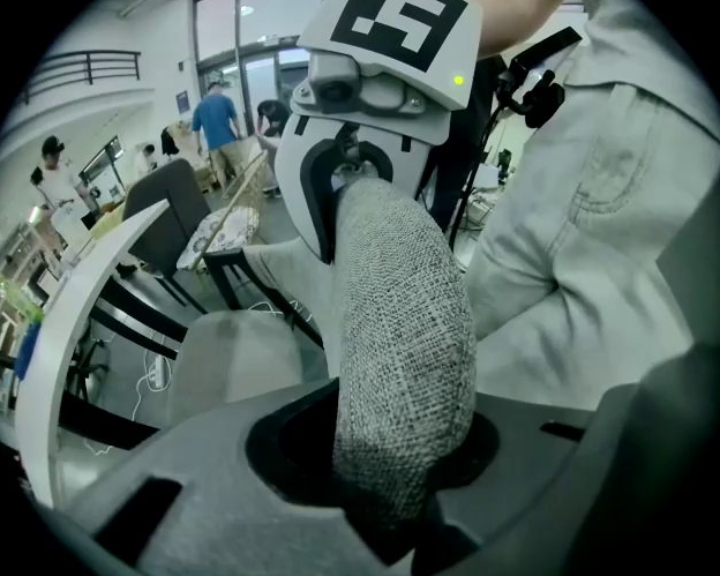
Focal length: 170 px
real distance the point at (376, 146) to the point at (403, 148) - 20 millimetres
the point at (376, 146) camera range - 110 millimetres
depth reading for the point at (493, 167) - 1044 millimetres
